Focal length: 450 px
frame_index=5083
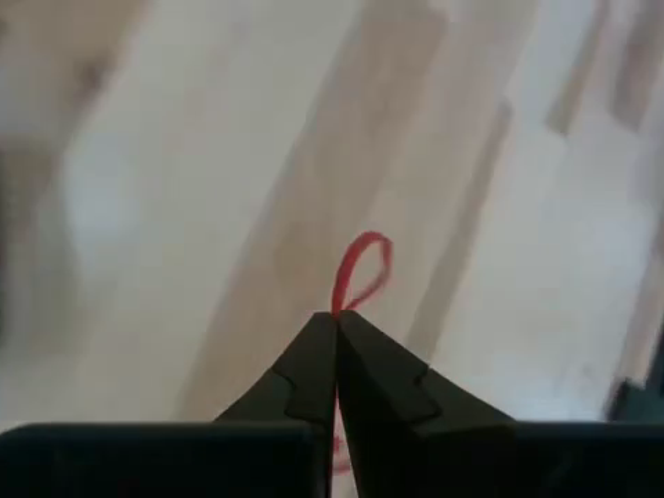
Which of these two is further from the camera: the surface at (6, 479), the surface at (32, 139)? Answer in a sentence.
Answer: In this photo, of the surface at (6, 479) and the surface at (32, 139), the more distant one is the surface at (32, 139).
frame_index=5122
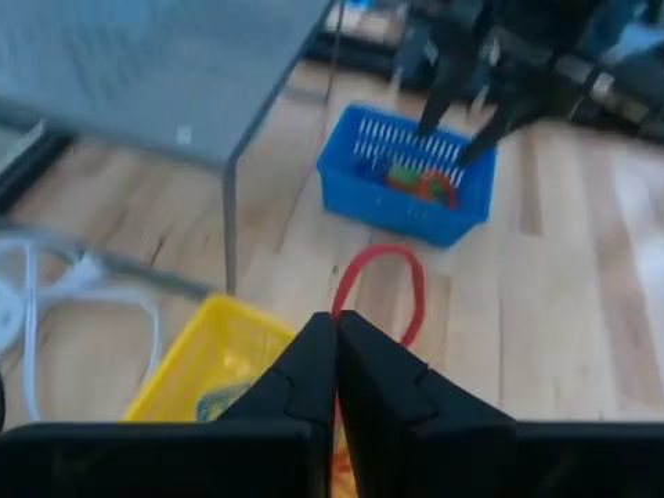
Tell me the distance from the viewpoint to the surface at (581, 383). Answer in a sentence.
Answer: The surface at (581, 383) lies at roughly 36.7 cm from the camera.
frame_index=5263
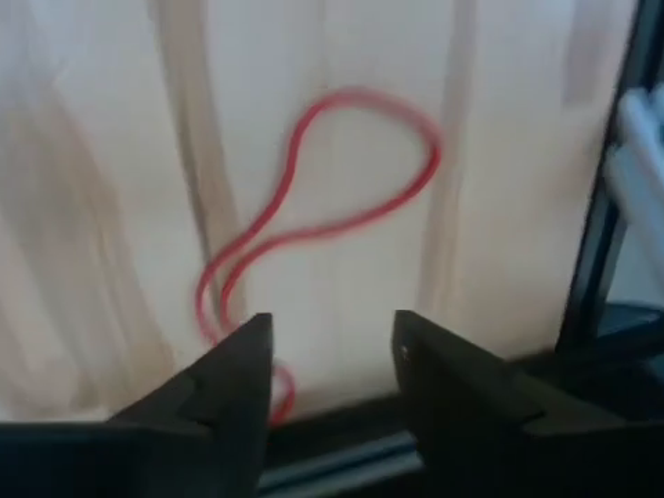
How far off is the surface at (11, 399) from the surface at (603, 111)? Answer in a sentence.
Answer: Taking depth into account, the surface at (603, 111) and the surface at (11, 399) are 21.7 cm apart.
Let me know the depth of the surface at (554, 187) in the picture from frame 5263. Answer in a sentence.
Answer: The camera is separated from the surface at (554, 187) in the picture from frame 5263 by 16.7 cm.
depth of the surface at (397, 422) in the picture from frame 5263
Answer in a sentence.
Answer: Seen from the camera, the surface at (397, 422) in the picture from frame 5263 lies at a depth of 18.3 cm.
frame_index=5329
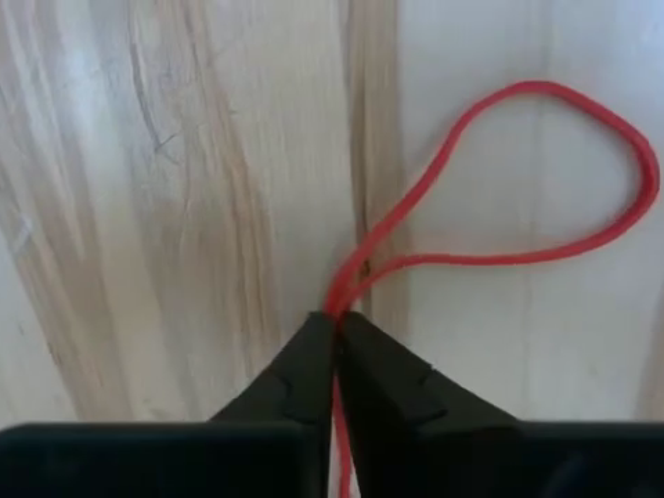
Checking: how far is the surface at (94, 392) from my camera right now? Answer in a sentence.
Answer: The surface at (94, 392) lies at roughly 9.2 cm from the camera.
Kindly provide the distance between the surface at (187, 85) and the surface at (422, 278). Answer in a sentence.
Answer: Measured in 3D, the distance from the surface at (187, 85) to the surface at (422, 278) is 5.7 cm.
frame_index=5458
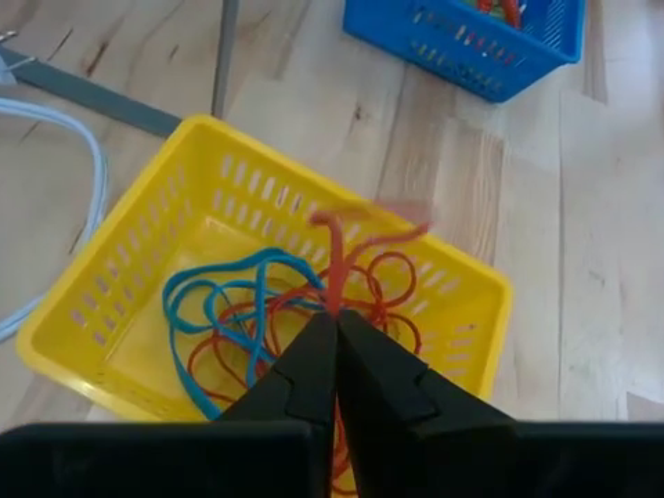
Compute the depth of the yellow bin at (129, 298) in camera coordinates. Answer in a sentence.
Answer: From the lens, the yellow bin at (129, 298) is about 18.3 cm away.
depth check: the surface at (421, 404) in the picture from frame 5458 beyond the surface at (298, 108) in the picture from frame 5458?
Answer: No
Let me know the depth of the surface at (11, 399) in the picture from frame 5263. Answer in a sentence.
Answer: The range from the camera to the surface at (11, 399) in the picture from frame 5263 is 13.4 cm.
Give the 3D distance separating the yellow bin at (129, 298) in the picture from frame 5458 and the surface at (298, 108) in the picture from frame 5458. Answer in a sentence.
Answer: The distance from the yellow bin at (129, 298) in the picture from frame 5458 to the surface at (298, 108) in the picture from frame 5458 is 15.3 cm.
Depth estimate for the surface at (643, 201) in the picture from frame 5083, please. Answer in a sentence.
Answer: Measured from the camera, the surface at (643, 201) in the picture from frame 5083 is 27.2 cm away.
